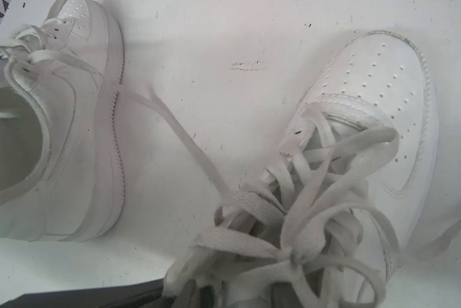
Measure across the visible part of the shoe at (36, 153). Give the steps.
True size ~ 17.8 cm
Opposite edges: (35, 27), (37, 239)
Size in the image = sqrt((37 - 35)**2 + (239 - 27)**2) = 212 px
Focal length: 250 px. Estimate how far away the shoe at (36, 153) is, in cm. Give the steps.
Distance from the camera = focal length * true size / size in the image = 250 * 17.8 / 212 = 21.0 cm
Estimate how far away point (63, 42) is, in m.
0.26
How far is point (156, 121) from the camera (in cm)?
27.0
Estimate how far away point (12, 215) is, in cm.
19.2
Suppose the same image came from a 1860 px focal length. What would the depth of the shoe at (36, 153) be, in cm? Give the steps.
Distance from the camera = focal length * true size / size in the image = 1860 * 17.8 / 212 = 156.2 cm
